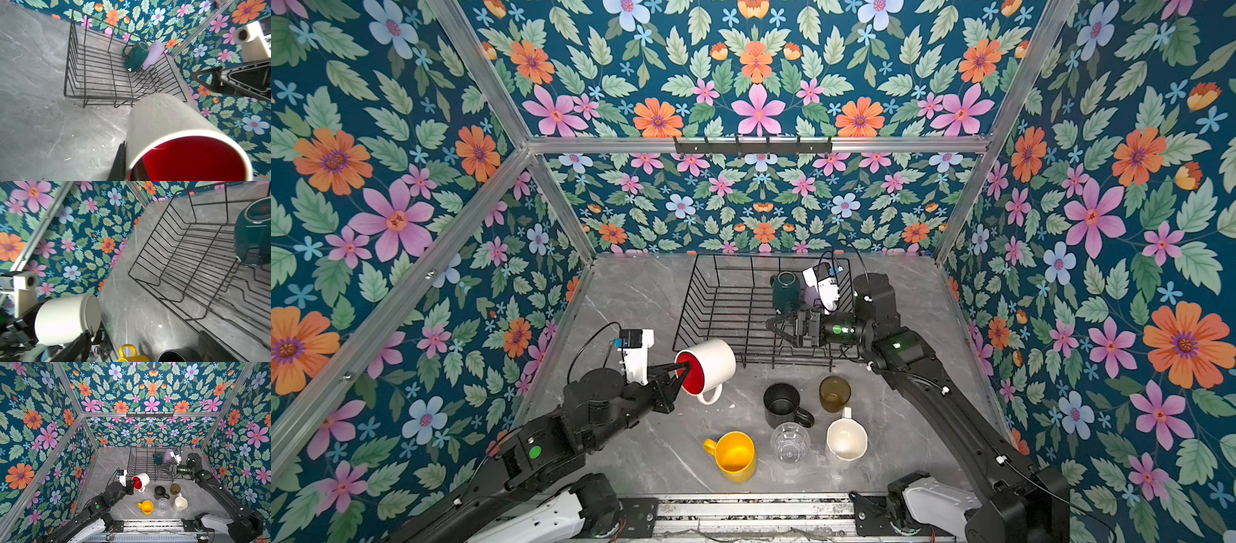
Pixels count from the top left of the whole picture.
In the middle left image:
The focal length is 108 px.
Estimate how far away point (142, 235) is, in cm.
64.6
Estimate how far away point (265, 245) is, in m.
0.195
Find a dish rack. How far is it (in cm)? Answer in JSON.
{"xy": [190, 256], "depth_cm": 38.9}
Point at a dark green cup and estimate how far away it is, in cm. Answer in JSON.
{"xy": [262, 229], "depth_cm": 17.7}
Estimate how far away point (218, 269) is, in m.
0.316
